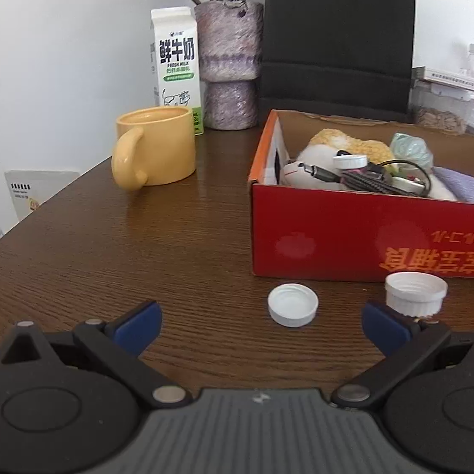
the yellow mug camera depth: 32.6 cm
the white bottle cap near (293,303) width across: 3.0 cm
deeper of the white bottle cap near (293,303) and the plush toy near (377,151): the plush toy
depth reading for the red cardboard box: 19.1 cm
